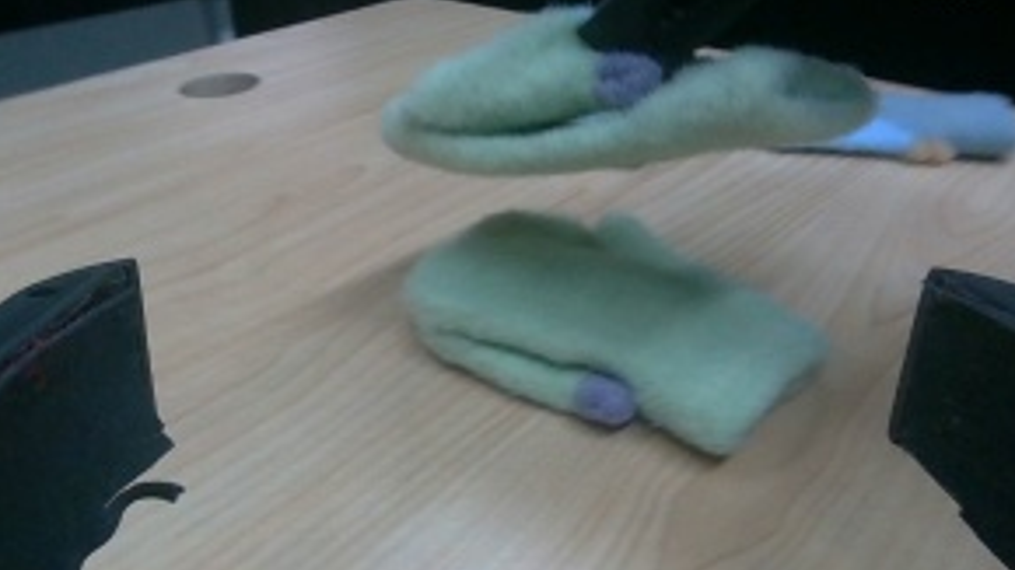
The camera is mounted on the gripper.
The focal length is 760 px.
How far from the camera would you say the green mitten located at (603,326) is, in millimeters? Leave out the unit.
212
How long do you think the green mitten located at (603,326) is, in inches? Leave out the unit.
4.3
